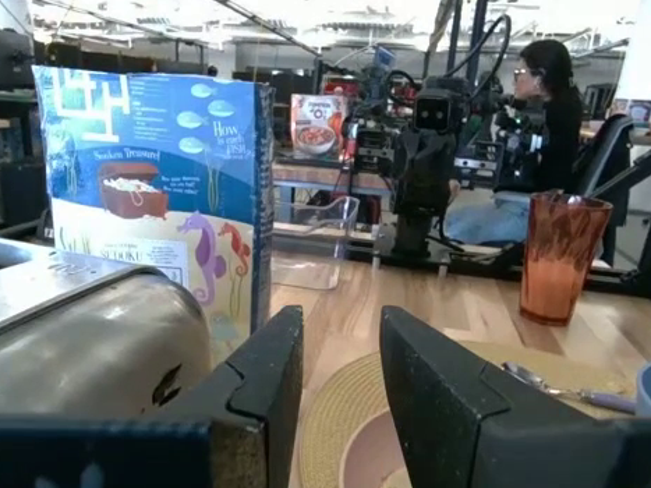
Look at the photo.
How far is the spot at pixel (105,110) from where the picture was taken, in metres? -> 0.367 metres
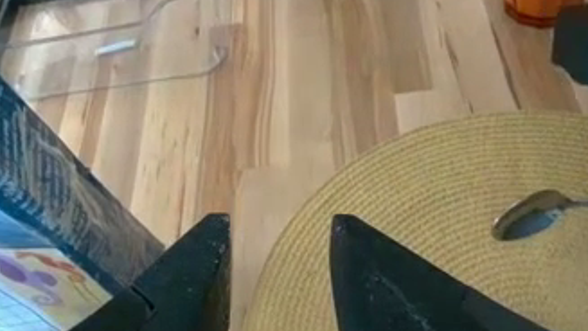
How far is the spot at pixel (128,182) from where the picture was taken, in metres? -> 0.502 metres
